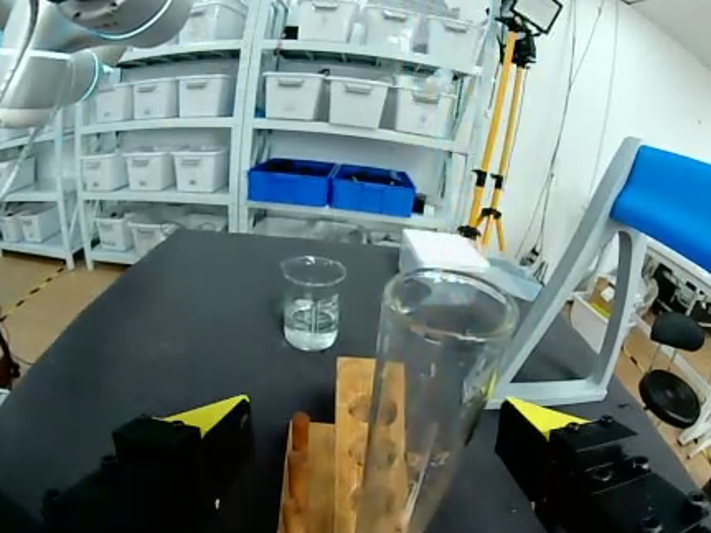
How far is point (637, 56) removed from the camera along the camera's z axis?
175.1cm

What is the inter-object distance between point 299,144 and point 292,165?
0.506 feet

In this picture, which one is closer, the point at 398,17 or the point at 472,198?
the point at 398,17

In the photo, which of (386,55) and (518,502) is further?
(386,55)

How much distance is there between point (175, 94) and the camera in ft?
5.266

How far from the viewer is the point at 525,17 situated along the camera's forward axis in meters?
1.142

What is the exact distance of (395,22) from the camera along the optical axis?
1.406 m

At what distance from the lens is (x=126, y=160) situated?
1734mm

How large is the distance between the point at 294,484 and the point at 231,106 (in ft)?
6.602

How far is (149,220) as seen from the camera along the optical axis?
1.880 m

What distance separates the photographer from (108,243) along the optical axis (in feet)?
6.251

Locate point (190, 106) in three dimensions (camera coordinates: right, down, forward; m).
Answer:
(-0.894, -0.860, 1.578)

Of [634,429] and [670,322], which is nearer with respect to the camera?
[634,429]

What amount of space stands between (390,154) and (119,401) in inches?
84.41

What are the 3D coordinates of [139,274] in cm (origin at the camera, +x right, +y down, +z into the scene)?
(-32.7, 0.9, 45.3)

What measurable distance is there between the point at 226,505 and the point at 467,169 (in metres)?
1.745

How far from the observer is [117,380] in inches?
10.46
